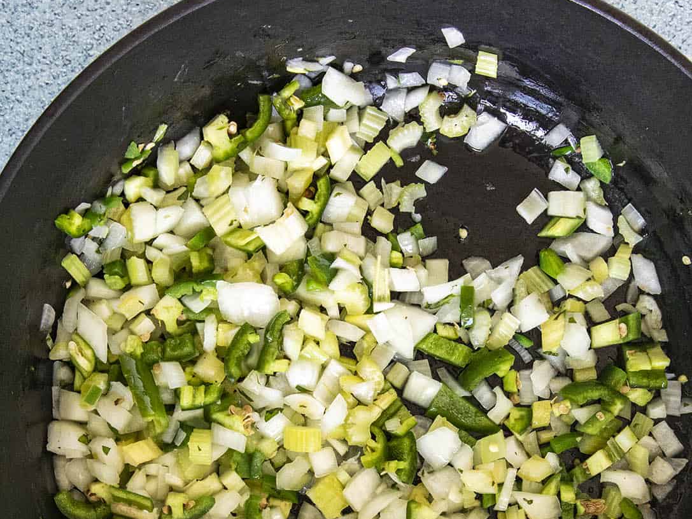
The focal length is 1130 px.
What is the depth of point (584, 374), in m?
0.448
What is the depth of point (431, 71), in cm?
45.3
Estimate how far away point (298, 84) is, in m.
0.444
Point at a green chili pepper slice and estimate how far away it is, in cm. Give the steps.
Location: (144, 391)
Endpoints: (126, 353), (163, 432)
Size in pixels = sqrt((163 - 126)^2 + (432 - 353)^2) = 87 px
Physical size ≈ 3.2 cm
Distance = focal length * physical size / size in pixels = 1130 * 3.2 / 87 = 41.6 cm
